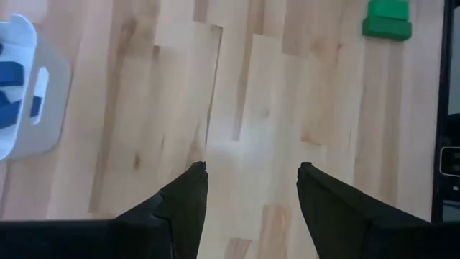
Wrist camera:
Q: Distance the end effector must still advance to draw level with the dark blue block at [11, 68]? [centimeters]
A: about 17.0 centimeters
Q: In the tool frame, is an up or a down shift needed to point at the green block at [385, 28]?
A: up
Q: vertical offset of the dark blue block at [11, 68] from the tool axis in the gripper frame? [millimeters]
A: up 33 millimeters
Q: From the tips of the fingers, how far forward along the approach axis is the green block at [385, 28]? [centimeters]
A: about 28.8 centimeters
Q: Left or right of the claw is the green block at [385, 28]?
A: right
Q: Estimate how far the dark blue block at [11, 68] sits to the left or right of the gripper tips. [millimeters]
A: left 258 millimeters
